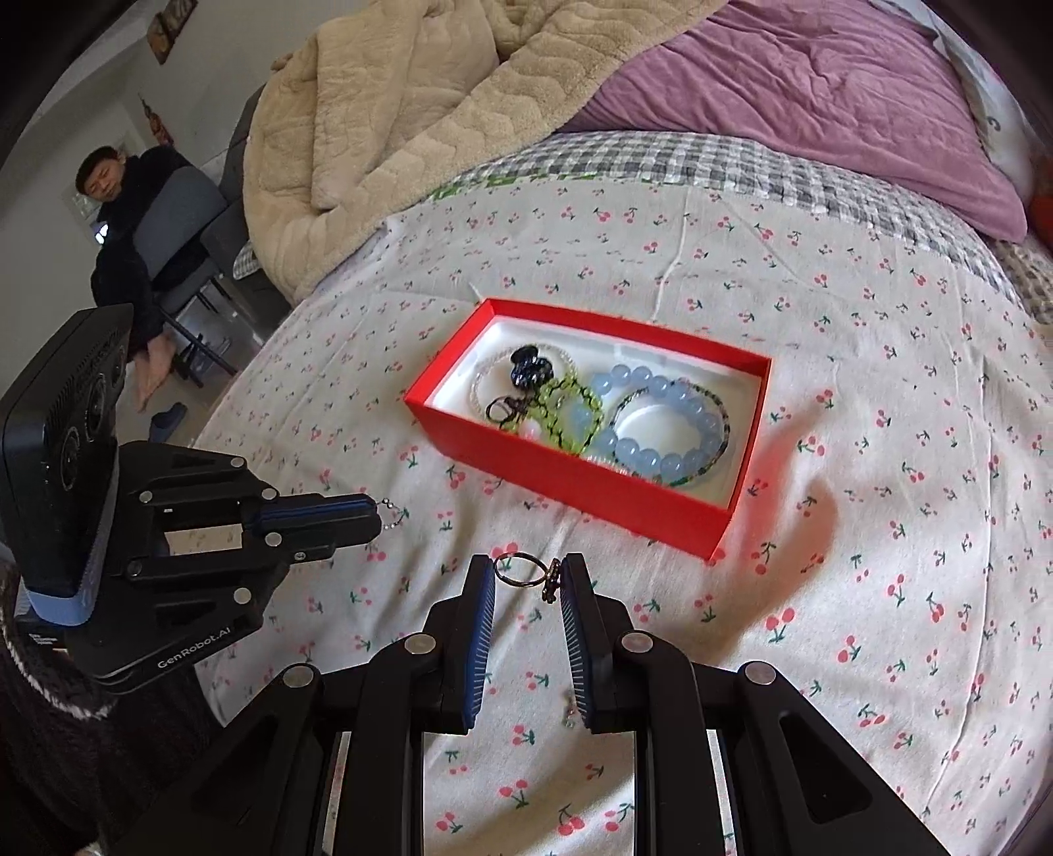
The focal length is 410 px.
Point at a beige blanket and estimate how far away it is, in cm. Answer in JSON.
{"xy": [323, 143], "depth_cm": 49.7}
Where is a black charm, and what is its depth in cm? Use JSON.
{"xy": [532, 369], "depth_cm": 21.6}
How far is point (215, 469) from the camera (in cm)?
14.4
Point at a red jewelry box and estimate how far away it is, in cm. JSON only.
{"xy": [667, 515], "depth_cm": 16.8}
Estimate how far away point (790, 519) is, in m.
0.18
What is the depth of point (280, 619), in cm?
22.3
